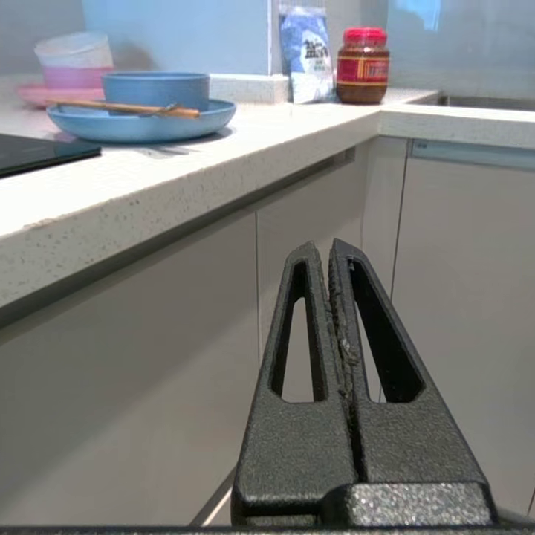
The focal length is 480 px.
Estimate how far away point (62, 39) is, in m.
0.834
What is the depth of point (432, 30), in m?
1.278
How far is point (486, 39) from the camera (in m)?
1.224
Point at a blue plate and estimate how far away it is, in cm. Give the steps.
Position in the image: (100, 127)
Endpoints: (57, 125), (230, 119)
Size in the image = sqrt((230 - 57)^2 + (125 - 119)^2) = 173 px
Physical size: about 18.1 cm
Distance = focal length * physical size / size in the image = 480 * 18.1 / 173 = 50.2 cm
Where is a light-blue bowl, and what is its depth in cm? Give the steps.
Position in the image: (133, 88)
Endpoints: (103, 84), (208, 92)
Size in the image = sqrt((208 - 103)^2 + (92 - 84)^2) = 105 px
Physical size: about 11.2 cm
Distance = focal length * physical size / size in the image = 480 * 11.2 / 105 = 51.2 cm
